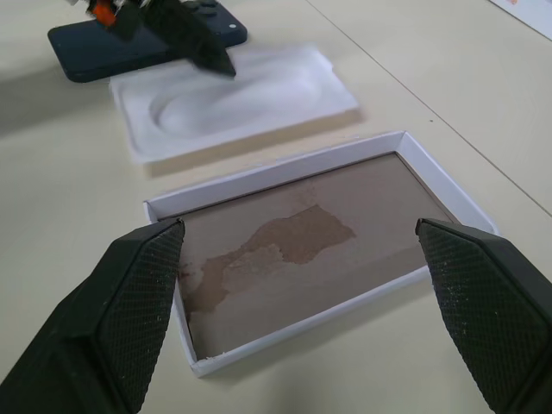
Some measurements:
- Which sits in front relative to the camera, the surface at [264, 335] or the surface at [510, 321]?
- the surface at [510, 321]
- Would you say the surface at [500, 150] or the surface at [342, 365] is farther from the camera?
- The surface at [500, 150] sits farther back.
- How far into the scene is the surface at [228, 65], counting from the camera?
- The depth is 10.3 inches.
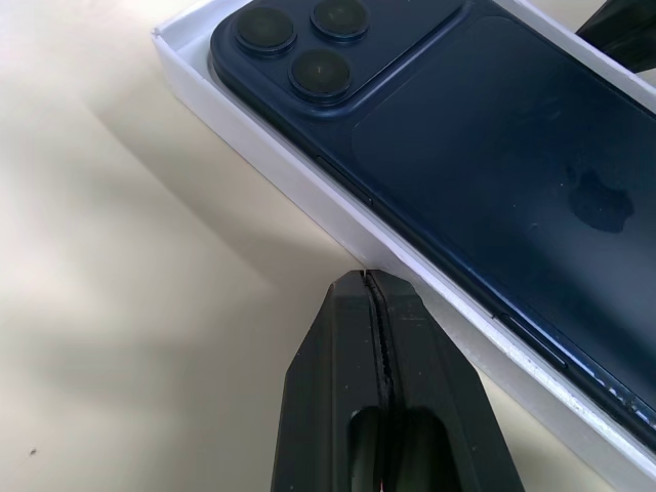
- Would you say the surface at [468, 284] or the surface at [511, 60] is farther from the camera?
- The surface at [511, 60] sits farther back.
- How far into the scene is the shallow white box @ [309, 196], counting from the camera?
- The depth is 3.9 inches.
